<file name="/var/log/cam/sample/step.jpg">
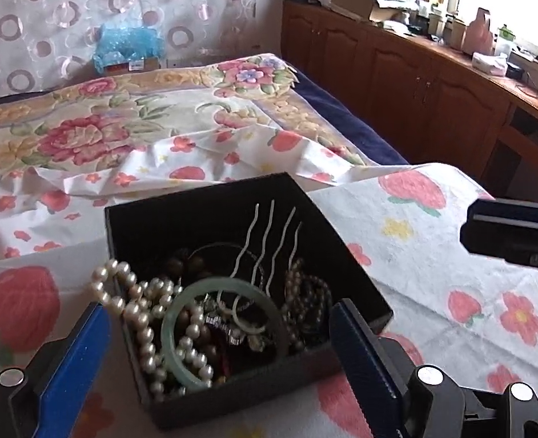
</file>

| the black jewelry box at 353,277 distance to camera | 0.192 m. |
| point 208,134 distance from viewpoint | 0.910 m. |
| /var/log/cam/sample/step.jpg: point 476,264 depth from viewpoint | 0.283 m. |
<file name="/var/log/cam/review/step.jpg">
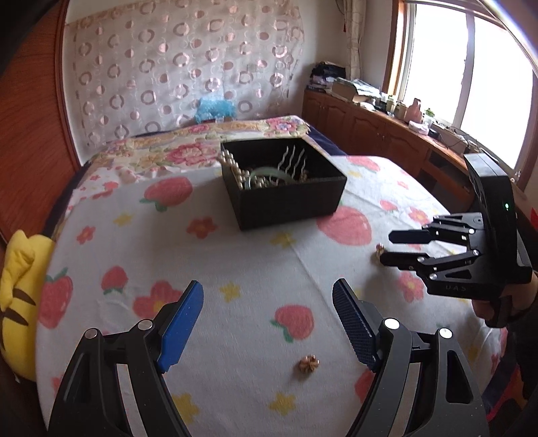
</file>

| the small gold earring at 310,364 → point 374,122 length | 1.657 m. |
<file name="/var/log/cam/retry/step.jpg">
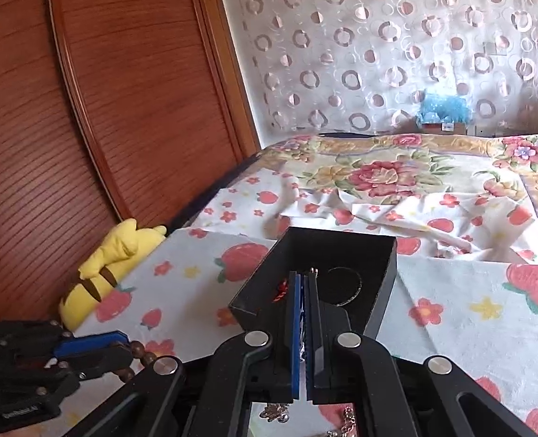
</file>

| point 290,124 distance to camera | 2.261 m. |
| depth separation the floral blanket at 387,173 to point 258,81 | 1.123 m. |
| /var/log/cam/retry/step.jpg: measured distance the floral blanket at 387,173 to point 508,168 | 0.515 m. |
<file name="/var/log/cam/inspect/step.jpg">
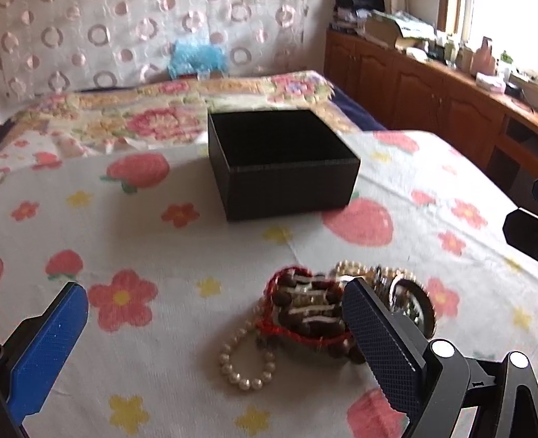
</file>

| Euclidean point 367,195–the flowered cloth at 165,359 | 0.267 m. |
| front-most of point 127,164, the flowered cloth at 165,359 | The flowered cloth at 165,359. |
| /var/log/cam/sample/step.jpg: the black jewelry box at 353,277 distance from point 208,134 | 0.789 m. |
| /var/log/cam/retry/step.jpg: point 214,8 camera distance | 1.793 m. |
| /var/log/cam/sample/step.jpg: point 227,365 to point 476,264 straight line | 0.240 m. |
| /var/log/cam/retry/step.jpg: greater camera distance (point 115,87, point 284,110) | Point 284,110. |
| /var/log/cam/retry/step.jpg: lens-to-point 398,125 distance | 1.853 m. |
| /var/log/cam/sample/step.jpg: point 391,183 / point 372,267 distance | 0.125 m. |
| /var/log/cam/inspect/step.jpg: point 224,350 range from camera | 0.194 m. |
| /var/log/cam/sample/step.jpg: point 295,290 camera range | 0.217 m. |
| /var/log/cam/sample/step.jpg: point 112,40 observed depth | 1.588 m. |
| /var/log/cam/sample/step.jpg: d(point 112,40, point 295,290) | 1.897 m. |
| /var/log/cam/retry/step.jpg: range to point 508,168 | 0.827 m. |
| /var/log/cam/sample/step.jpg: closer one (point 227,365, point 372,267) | Point 227,365. |
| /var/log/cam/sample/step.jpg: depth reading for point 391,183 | 0.357 m. |
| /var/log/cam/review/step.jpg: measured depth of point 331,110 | 1.665 m. |
